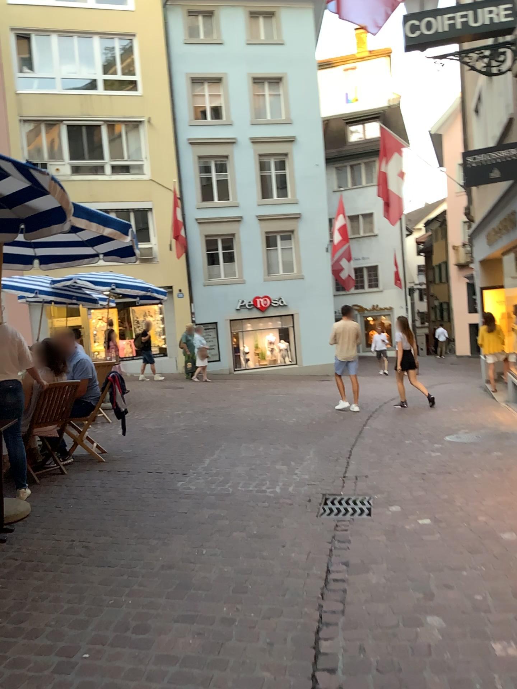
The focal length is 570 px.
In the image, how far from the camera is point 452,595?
2.69 meters

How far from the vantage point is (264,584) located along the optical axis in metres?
2.94

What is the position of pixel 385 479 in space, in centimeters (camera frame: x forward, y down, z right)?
(469, 116, 104)

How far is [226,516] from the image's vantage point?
396 centimetres

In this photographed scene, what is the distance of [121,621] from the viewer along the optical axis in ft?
8.57

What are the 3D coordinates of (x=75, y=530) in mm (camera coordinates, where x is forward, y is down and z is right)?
(3758, 1265, -1190)

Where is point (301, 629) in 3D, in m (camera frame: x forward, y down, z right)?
(2.51, 1.28, 0.19)

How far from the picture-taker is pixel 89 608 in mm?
2736

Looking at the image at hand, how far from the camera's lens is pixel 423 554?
3.17 m

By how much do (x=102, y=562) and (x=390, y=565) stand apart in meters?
1.60

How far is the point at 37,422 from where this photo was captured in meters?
4.90

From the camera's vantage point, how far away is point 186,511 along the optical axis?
13.4 ft

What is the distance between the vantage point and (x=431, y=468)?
4.83m

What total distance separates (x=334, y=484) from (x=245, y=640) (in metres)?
2.32

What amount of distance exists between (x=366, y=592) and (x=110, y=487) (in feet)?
8.56
